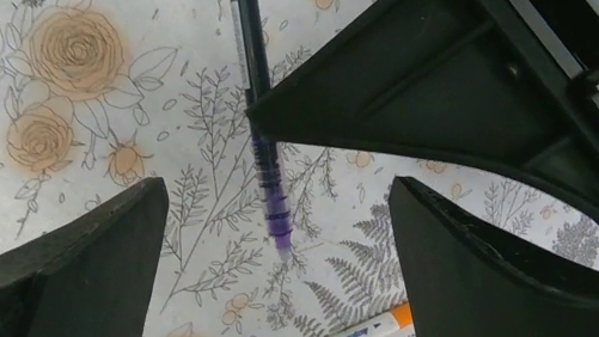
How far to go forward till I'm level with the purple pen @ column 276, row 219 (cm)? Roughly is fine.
I'd say 1 centimeter.
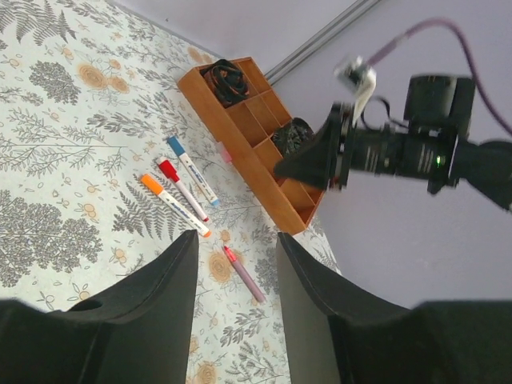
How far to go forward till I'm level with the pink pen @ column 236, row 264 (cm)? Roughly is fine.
I'd say 17 centimeters.
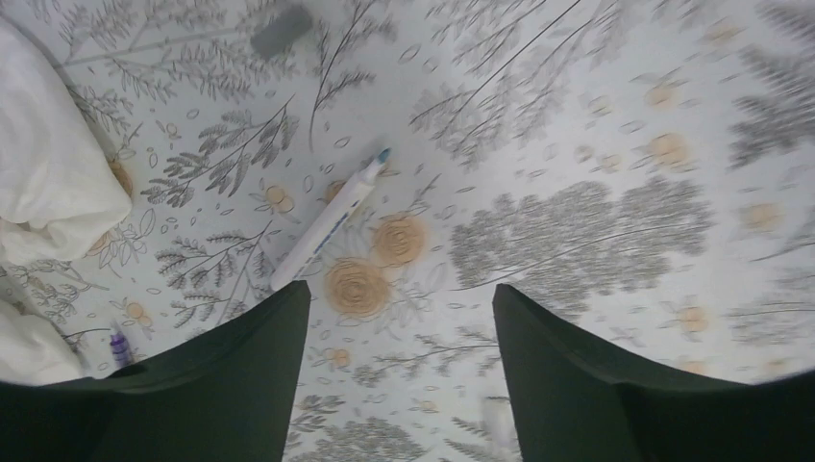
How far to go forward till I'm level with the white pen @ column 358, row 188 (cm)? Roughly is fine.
I'd say 8 centimeters.
